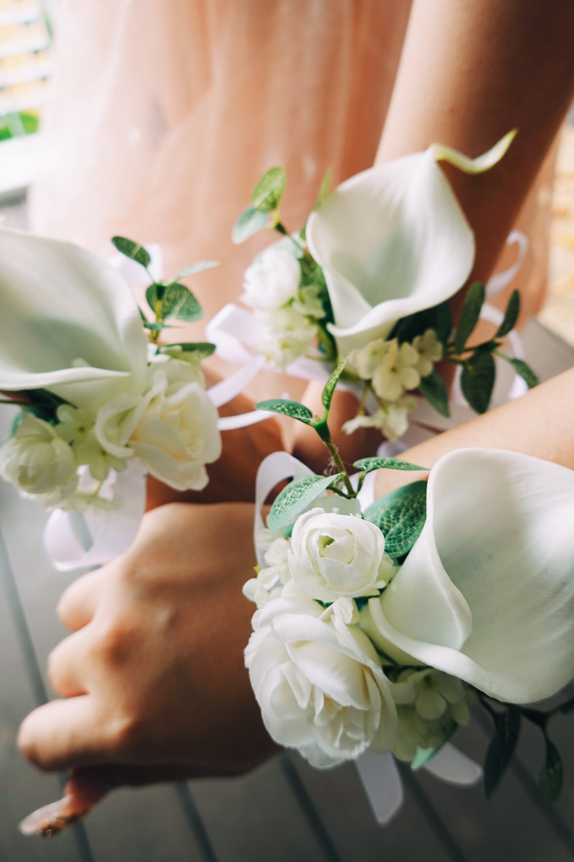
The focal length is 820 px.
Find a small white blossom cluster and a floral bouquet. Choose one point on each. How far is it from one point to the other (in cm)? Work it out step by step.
Small white blossom cluster: at (337, 647), depth ≈ 23.0 cm
Floral bouquet: at (376, 287), depth ≈ 32.7 cm
Difference in the image plane ≈ 12.0 cm
Depth difference = 32.7 - 23.0 = 9.7 cm
Straight-line distance = √(difference in the image plane² + depth difference²) = √(12.0² + 9.7²) = 15.4 cm
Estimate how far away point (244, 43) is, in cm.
44.8
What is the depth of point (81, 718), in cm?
34.5
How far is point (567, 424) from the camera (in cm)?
27.5
